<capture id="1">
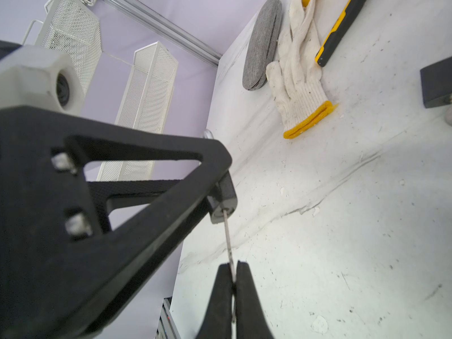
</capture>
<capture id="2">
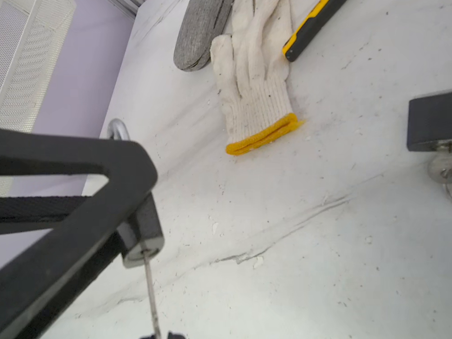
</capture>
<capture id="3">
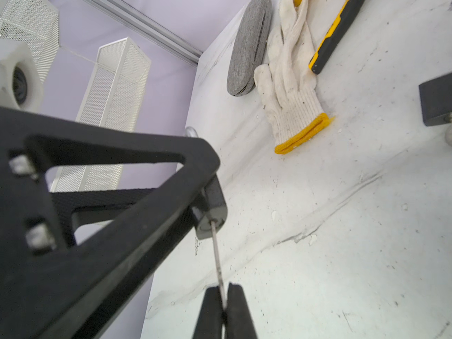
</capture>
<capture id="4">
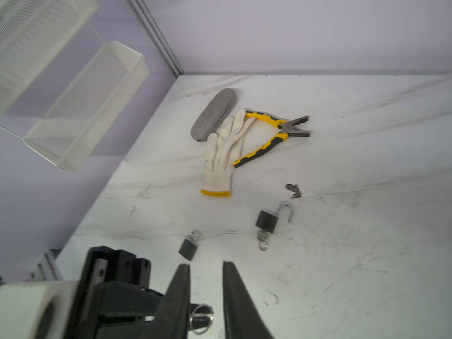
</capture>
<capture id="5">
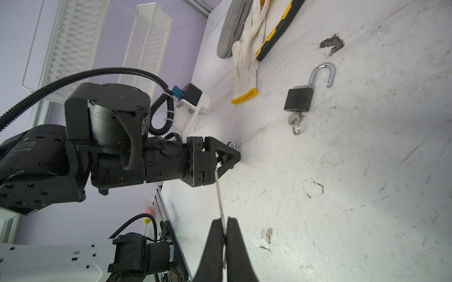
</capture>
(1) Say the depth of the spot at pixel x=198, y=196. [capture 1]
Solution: 7.8 cm
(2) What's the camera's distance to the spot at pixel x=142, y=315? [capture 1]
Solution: 52.7 cm
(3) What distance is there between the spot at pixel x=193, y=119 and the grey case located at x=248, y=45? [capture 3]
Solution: 24.6 cm
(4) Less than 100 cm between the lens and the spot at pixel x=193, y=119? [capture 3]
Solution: yes
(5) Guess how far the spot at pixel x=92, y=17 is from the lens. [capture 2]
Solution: 59.5 cm
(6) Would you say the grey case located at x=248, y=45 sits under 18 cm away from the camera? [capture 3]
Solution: no
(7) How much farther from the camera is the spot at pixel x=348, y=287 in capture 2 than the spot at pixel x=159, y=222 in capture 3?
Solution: 13.0 cm
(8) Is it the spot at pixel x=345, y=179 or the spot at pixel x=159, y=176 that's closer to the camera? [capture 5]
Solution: the spot at pixel x=345, y=179
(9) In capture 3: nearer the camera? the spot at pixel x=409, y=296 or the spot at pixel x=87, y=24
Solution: the spot at pixel x=409, y=296
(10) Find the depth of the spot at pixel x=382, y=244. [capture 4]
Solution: 29.2 cm
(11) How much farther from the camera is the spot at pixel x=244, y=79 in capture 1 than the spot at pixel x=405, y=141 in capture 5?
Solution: 22.1 cm
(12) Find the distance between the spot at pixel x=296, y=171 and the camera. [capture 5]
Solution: 20.2 cm
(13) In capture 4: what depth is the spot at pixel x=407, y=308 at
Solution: 25.9 cm
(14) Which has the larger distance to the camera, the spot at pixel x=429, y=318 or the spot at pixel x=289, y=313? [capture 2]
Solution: the spot at pixel x=289, y=313
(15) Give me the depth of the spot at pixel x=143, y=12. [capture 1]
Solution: 54.6 cm
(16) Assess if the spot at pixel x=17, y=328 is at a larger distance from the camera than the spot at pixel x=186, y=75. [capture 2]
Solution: no
